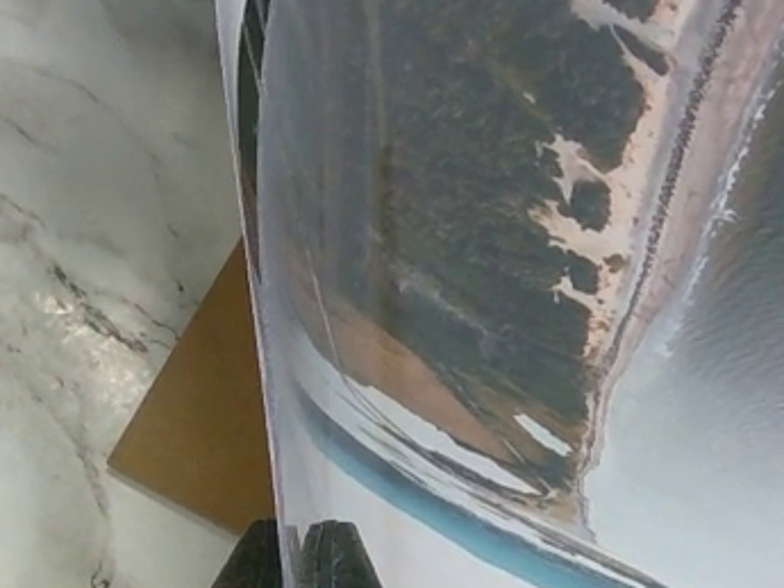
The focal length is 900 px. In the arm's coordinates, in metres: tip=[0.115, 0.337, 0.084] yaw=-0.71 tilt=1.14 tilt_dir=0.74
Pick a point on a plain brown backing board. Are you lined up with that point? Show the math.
Plain brown backing board: at (194, 443)
Going straight down, the gripper lands at: (247, 578)
Gap right in the picture ≈ -0.013 m
Gap up in the picture ≈ 0.032 m
Picture right, in the arm's axes = (cos(yaw), sin(yaw)) = (cos(-0.71), sin(-0.71)) = (0.758, -0.652)
Picture up, in the arm's axes = (-sin(yaw), cos(yaw)) = (0.652, 0.758)
Move = gap right * picture right + gap up * picture up = -0.013 * (0.758, -0.652) + 0.032 * (0.652, 0.758) = (0.011, 0.033) m
Goal = tip + move = (0.115, 0.337) + (0.011, 0.033) = (0.126, 0.370) m
Distance to move = sqrt(0.011^2 + 0.033^2) = 0.035 m
Lined up (within 0.02 m)? 0.035 >= 0.02, so no
